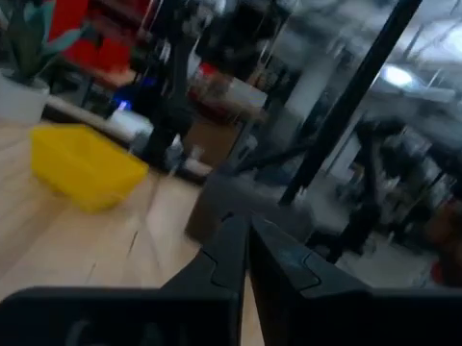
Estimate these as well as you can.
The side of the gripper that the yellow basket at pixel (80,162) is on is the left.
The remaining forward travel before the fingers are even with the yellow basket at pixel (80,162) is 32.7 centimetres.
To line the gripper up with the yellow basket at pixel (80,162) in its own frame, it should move 21.3 centimetres left and 7.9 centimetres down.
